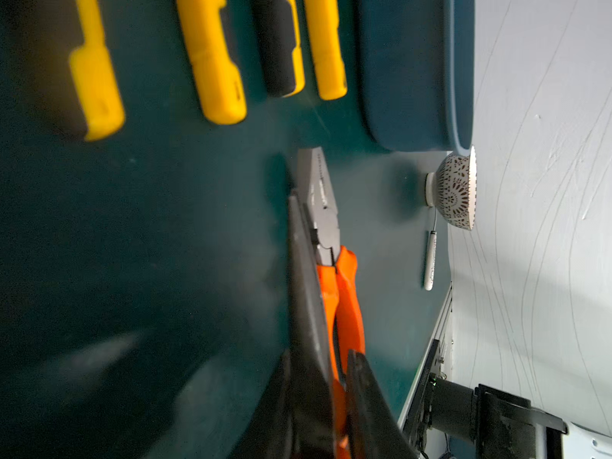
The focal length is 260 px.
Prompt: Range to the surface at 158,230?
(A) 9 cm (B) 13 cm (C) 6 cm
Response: (A) 9 cm

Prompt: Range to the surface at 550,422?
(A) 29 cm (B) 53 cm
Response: (A) 29 cm

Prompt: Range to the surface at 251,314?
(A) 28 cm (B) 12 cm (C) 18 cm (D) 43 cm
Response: (B) 12 cm

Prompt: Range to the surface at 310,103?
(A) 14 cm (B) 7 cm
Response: (A) 14 cm

